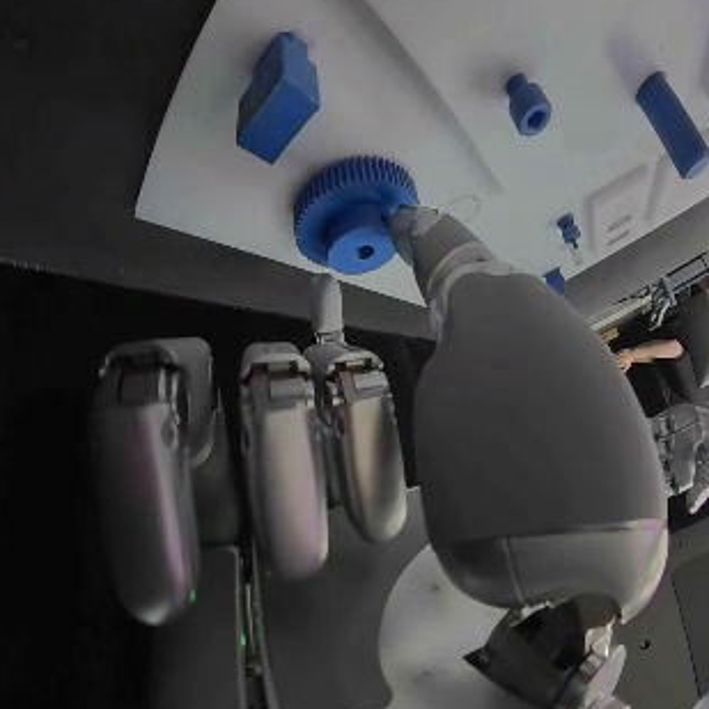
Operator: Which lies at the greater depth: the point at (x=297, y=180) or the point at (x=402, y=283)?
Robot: the point at (x=402, y=283)
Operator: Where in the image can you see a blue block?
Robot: (x=276, y=97)
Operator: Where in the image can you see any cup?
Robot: This photo doesn't show any cup.
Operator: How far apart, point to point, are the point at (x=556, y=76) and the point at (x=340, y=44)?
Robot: approx. 7 centimetres
